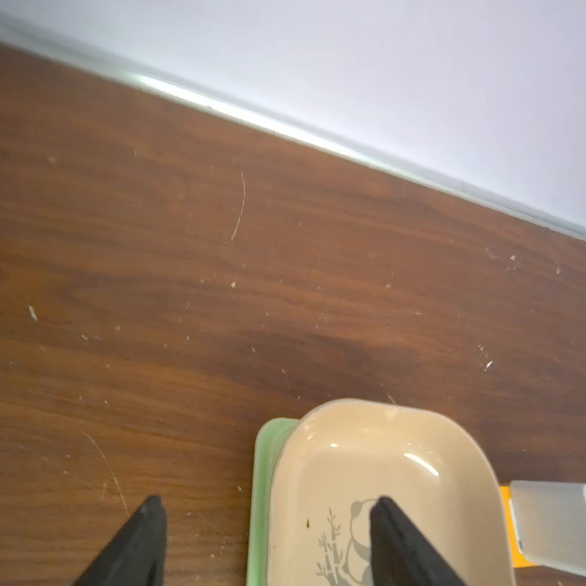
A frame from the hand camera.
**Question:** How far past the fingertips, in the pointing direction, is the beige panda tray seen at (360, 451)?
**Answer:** 3.6 in or so.

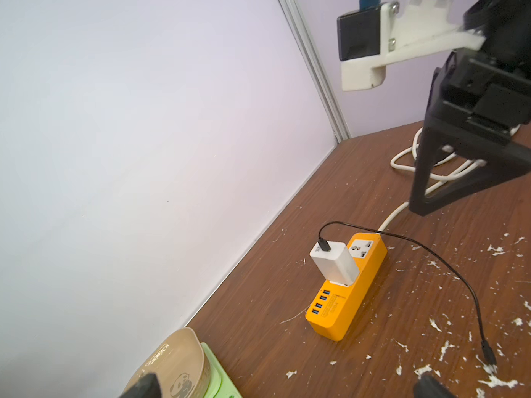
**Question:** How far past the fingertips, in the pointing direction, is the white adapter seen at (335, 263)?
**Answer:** 8.6 in or so.

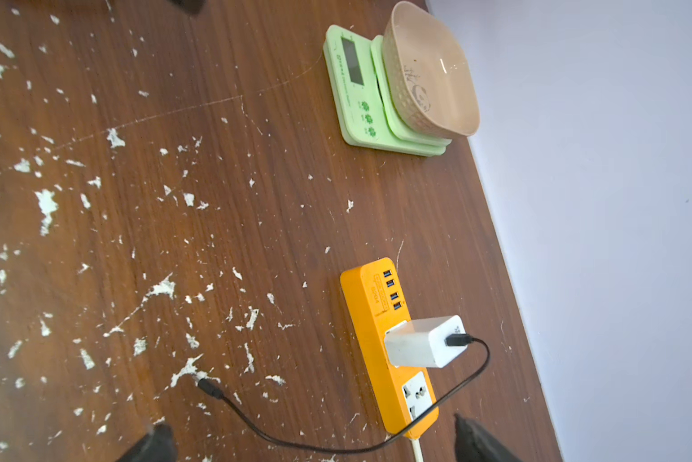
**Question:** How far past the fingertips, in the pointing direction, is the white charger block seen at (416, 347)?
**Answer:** 5.5 in or so.

